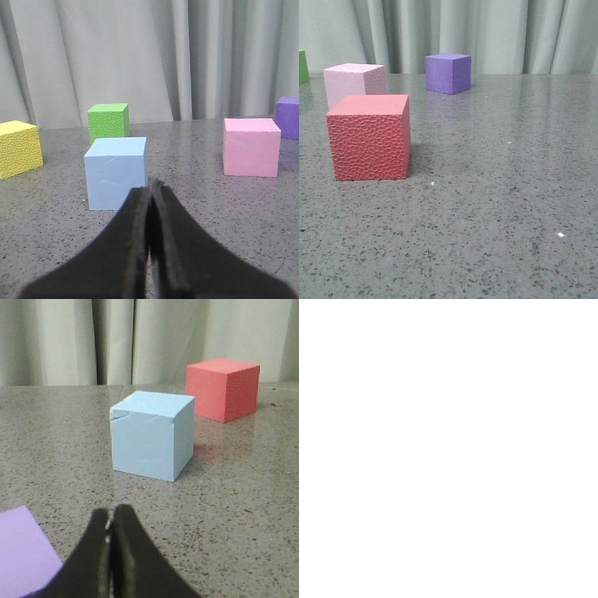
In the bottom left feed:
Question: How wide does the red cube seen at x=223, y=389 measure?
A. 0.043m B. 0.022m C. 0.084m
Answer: C. 0.084m

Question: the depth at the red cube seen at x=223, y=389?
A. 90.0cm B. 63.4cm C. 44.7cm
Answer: C. 44.7cm

